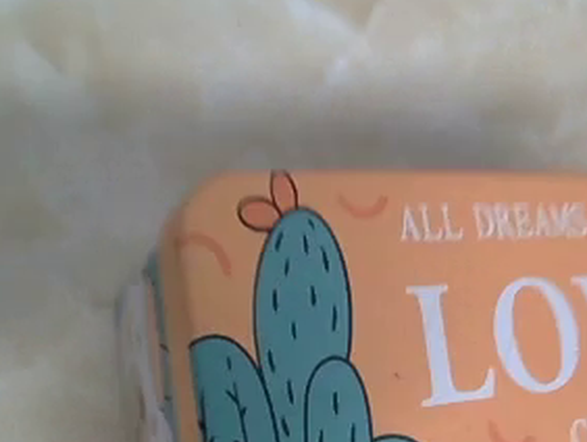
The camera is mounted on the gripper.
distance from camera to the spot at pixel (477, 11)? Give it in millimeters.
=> I'd say 293 millimeters.
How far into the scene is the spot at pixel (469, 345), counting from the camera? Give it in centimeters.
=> Roughly 16.5 centimeters from the viewpoint.
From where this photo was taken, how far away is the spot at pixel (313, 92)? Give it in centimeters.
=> 25.8 centimeters.
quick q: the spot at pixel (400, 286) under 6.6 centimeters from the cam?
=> No
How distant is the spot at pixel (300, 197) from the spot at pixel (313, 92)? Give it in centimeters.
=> I'd say 10.3 centimeters.
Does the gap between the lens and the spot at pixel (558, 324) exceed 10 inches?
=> No
